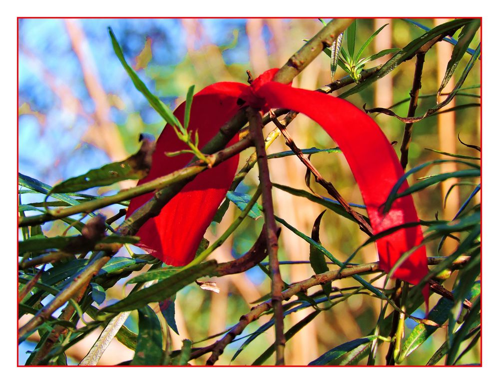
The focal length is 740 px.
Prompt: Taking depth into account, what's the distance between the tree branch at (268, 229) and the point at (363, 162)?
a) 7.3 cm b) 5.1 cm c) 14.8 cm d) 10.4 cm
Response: a) 7.3 cm

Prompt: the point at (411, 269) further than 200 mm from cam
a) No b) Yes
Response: b) Yes

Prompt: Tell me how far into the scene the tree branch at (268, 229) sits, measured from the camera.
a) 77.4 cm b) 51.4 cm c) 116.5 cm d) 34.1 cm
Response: d) 34.1 cm

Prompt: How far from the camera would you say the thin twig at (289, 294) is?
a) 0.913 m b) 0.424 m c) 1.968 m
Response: b) 0.424 m

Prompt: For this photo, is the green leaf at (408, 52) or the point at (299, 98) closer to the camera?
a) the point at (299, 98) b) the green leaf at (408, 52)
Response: a) the point at (299, 98)

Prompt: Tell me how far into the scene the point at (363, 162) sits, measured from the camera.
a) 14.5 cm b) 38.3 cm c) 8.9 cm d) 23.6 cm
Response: b) 38.3 cm

